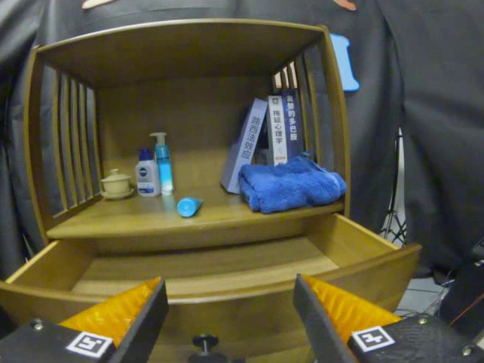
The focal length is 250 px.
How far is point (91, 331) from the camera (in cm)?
7.7
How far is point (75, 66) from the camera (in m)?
0.42
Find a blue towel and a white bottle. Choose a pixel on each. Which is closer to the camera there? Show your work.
Blue towel: pixel (294, 185), depth ≈ 40.2 cm
White bottle: pixel (146, 168), depth ≈ 58.0 cm
Comparison: 40.2 < 58.0
Closer to the camera: blue towel
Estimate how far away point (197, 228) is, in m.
0.38
